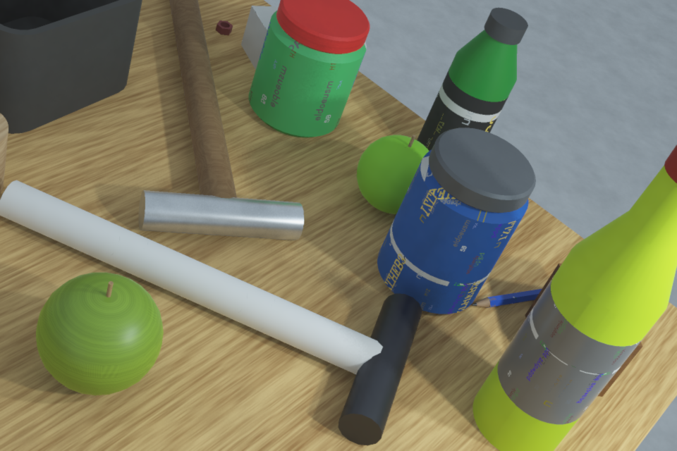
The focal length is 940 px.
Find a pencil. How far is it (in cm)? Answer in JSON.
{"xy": [508, 299], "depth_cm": 68.5}
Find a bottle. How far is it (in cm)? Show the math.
Position in the image: (477, 79)
Endpoints: (448, 70), (507, 97)
Size in the image = √((507 − 448)² + (97 − 70)²) = 65 px
Physical size ≈ 5.0 cm
Depth = focal length × physical size ÷ size in the image = 940 × 5.0 ÷ 65 = 72.3 cm
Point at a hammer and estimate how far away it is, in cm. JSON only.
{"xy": [211, 158], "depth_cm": 67.2}
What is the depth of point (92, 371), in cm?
49.4
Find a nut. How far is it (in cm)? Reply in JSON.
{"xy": [223, 27], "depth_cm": 83.6}
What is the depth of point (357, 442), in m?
0.559
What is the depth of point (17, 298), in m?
0.563
